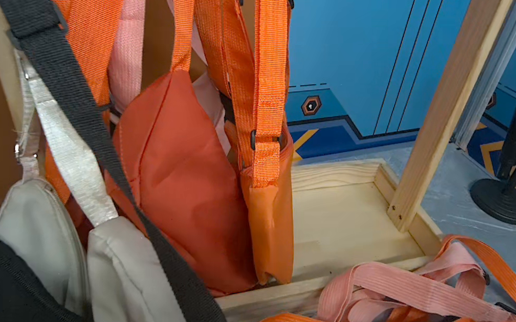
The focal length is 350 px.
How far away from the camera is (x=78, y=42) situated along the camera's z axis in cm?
30.5

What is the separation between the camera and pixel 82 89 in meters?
0.22

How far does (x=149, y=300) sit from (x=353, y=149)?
24.76 inches

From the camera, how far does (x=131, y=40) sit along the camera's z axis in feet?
1.11

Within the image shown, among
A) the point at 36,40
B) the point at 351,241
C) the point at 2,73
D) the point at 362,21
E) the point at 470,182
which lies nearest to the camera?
the point at 36,40

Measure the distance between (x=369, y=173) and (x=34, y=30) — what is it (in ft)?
1.98

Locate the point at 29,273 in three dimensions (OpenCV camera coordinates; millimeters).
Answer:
(-187, 87, 303)

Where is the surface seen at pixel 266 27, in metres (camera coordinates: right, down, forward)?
(0.008, -0.107, 0.299)

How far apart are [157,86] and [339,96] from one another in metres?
0.49

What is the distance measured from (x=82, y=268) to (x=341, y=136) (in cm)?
58.5

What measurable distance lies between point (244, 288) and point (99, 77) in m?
0.28

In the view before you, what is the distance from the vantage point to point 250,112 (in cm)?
39.0

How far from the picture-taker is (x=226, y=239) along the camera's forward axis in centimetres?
39.6

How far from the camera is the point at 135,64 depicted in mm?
353

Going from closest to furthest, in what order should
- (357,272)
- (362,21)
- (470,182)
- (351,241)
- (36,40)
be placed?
(36,40)
(357,272)
(351,241)
(362,21)
(470,182)

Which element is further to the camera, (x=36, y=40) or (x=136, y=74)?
(x=136, y=74)

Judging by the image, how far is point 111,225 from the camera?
322 mm

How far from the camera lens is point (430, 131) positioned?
51.3cm

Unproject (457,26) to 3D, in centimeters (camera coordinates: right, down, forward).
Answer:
(43.1, -27.1, 72.6)

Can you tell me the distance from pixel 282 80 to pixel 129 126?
14.0 cm

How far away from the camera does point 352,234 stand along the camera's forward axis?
59.8 centimetres

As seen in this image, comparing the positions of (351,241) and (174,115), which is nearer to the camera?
(174,115)

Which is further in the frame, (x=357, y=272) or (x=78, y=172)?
(x=357, y=272)
